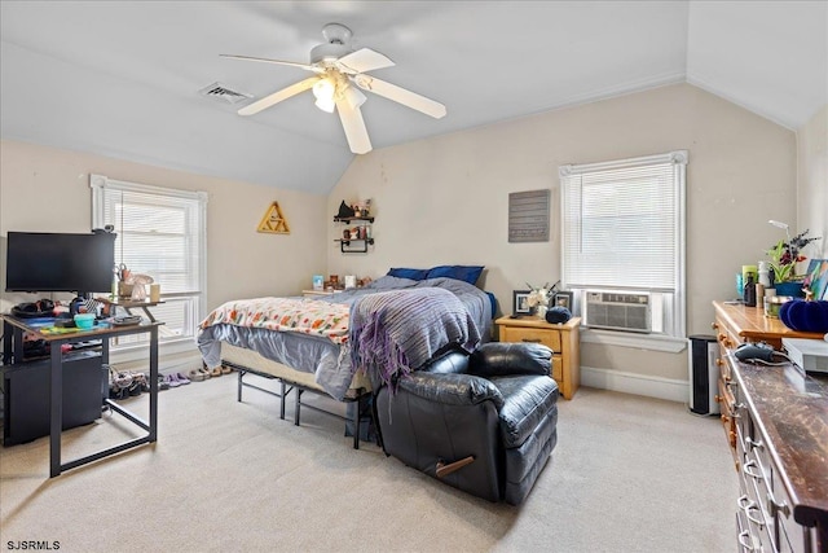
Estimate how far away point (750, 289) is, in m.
2.832
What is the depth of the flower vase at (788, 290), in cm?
245.3
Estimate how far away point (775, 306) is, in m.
2.287
